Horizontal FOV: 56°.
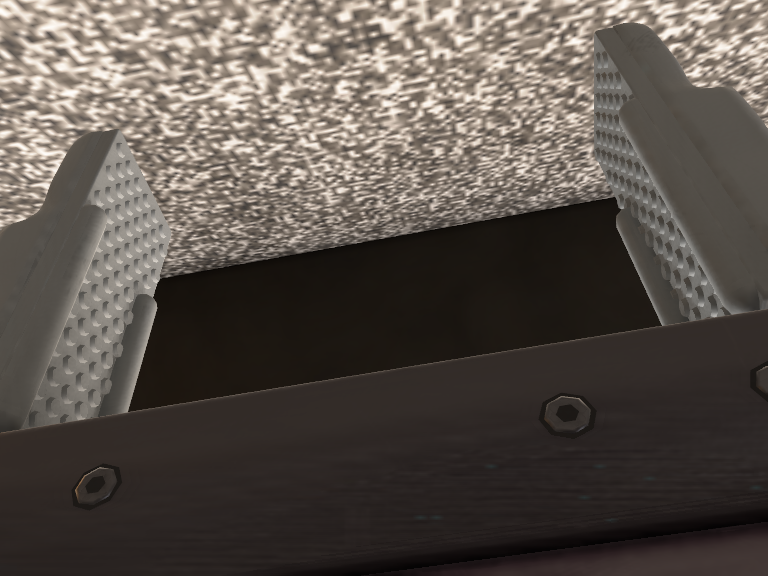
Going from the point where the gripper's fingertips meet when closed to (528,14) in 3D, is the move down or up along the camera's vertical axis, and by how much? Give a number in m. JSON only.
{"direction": "up", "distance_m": 0.104}

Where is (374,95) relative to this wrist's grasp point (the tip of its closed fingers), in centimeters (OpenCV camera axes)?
(-0.1, -7.7, 25.3)

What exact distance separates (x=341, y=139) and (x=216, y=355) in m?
0.252

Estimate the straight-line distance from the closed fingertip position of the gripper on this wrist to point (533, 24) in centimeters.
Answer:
24.8

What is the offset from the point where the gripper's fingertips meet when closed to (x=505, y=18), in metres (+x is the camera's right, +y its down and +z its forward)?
(0.064, -0.102, 0.203)

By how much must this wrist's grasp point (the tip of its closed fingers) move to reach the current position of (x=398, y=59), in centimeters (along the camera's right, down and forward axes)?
(1.2, -8.8, 22.4)

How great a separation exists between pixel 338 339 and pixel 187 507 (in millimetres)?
540

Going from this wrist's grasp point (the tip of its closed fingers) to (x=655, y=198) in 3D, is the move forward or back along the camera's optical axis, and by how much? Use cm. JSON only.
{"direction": "back", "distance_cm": 3.6}

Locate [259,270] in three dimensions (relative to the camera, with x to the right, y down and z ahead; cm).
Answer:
(-10.9, -1.5, 62.8)

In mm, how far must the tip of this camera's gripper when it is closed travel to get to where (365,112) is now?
279

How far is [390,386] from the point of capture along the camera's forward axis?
0.068m

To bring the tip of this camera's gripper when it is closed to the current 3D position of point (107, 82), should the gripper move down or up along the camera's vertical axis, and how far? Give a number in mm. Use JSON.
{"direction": "up", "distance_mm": 72}

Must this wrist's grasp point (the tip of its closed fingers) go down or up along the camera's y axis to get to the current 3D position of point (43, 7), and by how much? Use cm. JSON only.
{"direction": "up", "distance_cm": 8.8}

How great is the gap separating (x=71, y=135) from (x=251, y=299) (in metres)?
0.249

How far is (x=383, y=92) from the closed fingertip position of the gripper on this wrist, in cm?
26.4

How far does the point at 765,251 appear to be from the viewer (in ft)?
0.280

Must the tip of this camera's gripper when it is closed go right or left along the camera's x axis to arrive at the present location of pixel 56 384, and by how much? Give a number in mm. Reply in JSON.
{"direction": "left", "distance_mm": 45}

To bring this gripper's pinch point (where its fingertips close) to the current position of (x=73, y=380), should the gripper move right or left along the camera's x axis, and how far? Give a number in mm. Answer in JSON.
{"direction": "left", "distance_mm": 45}

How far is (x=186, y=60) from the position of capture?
0.350m

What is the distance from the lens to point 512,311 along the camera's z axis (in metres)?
0.588
